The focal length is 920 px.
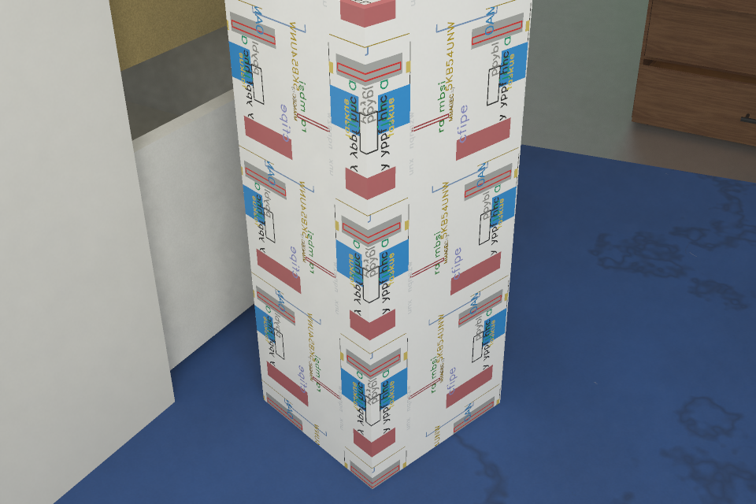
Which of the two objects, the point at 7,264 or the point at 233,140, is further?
the point at 233,140

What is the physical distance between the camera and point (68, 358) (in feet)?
1.09

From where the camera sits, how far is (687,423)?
37.9 cm

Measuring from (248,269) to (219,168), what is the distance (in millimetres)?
59

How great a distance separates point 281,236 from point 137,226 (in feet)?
0.19

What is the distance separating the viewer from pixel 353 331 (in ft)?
1.04

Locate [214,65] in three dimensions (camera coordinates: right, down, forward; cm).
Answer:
(-10.4, -11.9, 58.9)

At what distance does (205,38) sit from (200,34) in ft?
0.76

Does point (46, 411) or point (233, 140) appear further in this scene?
point (233, 140)

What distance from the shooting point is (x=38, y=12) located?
28.0cm

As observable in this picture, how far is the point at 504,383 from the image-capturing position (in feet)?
1.32

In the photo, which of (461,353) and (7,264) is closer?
(7,264)

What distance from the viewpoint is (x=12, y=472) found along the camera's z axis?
323 millimetres

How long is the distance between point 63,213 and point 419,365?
0.444 feet

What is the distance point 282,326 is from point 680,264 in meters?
0.23

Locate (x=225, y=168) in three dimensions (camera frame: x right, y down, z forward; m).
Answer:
(-0.065, -0.036, 0.397)

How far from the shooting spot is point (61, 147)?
30.2cm

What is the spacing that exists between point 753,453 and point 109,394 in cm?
25.3

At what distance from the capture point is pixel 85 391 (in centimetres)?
34.4

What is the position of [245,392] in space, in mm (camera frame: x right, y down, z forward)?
(-57, 61, 398)

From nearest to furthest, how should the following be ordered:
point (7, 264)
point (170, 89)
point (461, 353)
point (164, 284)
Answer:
point (7, 264) < point (461, 353) < point (164, 284) < point (170, 89)

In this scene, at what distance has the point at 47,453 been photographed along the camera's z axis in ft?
1.10

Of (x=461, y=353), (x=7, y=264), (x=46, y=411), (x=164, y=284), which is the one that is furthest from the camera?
(x=164, y=284)
